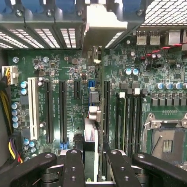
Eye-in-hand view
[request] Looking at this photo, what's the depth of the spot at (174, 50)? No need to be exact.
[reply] About 208 mm.
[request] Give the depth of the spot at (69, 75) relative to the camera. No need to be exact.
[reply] About 214 mm.
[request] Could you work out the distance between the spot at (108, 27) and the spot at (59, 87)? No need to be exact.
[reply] About 124 mm.
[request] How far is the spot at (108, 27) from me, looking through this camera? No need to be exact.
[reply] About 102 mm.
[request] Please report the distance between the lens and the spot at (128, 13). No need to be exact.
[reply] About 105 mm.
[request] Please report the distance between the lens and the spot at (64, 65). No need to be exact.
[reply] About 212 mm.
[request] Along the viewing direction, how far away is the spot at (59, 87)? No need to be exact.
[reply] About 207 mm.
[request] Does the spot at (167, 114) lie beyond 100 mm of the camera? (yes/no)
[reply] Yes.
